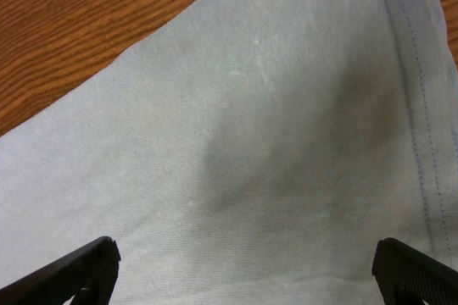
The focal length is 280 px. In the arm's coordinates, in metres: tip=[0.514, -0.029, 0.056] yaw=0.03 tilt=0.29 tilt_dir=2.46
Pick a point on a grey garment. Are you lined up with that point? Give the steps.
Grey garment: at (264, 145)
Spot straight below the gripper: (270, 190)
Gap right in the picture ≈ -0.004 m
Gap up in the picture ≈ 0.025 m
Picture right, in the arm's axes = (cos(yaw), sin(yaw)) = (cos(0.03), sin(0.03)) = (1.000, 0.030)
Picture up, in the arm's axes = (-sin(yaw), cos(yaw)) = (-0.030, 1.000)
Move = gap right × picture right + gap up × picture up = -0.004 × (1.000, 0.030) + 0.025 × (-0.030, 1.000) = (-0.005, 0.025) m
New position = tip + move = (0.514, -0.029) + (-0.005, 0.025) = (0.509, -0.004) m
Length of the move = √((-0.005)² + 0.025²) = 0.025 m
Lined up (within 0.02 m)? 0.025 ≥ 0.02, so no
